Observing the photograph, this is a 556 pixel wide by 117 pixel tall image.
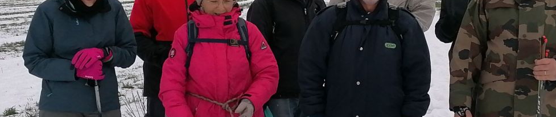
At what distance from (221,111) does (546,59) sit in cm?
190

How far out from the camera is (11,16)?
3379 centimetres

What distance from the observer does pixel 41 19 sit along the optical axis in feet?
11.2

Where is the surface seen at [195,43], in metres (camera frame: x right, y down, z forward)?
(-0.50, -0.09, 3.21)

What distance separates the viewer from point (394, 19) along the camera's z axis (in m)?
2.95

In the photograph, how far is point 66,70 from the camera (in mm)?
3382

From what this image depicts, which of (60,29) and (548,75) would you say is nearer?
(548,75)

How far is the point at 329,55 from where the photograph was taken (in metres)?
3.04

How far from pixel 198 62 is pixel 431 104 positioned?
492cm

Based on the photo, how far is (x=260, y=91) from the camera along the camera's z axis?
3.18 m

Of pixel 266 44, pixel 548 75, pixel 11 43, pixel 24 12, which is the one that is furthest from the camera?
pixel 24 12

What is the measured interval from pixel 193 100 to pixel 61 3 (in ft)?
3.62

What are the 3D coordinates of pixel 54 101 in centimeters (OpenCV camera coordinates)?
(-143, 28, 343)

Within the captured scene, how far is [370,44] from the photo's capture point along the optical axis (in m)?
2.94

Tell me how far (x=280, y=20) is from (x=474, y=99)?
1.44 metres

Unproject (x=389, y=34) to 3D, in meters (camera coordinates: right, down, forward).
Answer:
(0.66, -0.14, 2.94)

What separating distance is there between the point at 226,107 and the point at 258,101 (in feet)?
0.65

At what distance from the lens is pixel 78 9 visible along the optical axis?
3.48m

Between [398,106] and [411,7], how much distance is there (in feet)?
3.20

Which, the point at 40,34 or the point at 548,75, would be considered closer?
the point at 548,75

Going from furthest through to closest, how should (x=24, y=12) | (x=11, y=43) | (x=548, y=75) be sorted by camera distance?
(x=24, y=12), (x=11, y=43), (x=548, y=75)

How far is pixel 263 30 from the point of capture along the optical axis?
361cm

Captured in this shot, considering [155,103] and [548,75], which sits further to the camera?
[155,103]
